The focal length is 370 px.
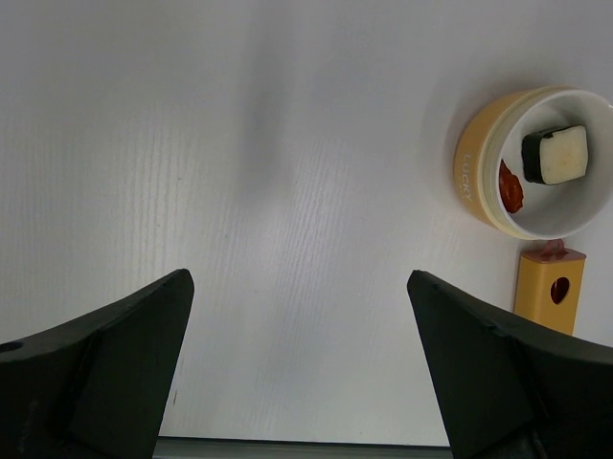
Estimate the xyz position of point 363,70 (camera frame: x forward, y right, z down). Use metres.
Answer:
(0.281, 0.042, -0.123)

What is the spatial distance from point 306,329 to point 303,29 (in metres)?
0.241

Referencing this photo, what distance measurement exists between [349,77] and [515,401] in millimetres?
254

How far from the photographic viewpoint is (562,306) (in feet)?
1.116

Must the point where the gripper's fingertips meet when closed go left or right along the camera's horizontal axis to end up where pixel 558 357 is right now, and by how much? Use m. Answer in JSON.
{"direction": "right", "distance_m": 0.047}

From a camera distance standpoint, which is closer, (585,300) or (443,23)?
(443,23)

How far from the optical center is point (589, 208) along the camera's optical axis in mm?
290

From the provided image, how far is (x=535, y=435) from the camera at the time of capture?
7.2cm

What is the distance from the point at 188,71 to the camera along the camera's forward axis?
0.855ft

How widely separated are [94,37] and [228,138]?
0.107 metres

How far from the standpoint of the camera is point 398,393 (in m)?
0.366

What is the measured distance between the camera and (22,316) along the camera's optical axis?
0.286 meters

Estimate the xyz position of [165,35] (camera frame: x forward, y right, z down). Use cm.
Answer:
(25.3, -9.7, -13.5)

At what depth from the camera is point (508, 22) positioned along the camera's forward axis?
0.950 feet

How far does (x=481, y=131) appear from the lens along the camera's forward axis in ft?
0.917

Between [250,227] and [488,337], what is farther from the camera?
[250,227]

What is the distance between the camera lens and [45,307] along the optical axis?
11.30 inches

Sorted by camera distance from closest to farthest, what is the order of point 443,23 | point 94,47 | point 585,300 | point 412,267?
point 94,47
point 443,23
point 412,267
point 585,300

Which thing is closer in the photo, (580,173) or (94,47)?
(94,47)

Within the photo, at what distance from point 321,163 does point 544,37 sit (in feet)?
0.681

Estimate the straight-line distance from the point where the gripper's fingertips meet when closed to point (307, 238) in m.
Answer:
0.160

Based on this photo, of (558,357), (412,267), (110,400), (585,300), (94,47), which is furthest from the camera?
(585,300)

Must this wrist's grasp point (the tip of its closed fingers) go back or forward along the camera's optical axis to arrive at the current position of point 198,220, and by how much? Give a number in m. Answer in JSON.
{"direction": "forward", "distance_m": 0.140}

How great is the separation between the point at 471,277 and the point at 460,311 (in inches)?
10.43

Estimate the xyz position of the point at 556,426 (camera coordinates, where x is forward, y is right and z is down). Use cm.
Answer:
(6.7, 4.5, 3.5)

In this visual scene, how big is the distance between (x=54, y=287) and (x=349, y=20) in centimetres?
30.0

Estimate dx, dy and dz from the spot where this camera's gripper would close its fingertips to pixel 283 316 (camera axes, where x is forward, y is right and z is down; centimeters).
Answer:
(17.4, -2.0, 5.3)
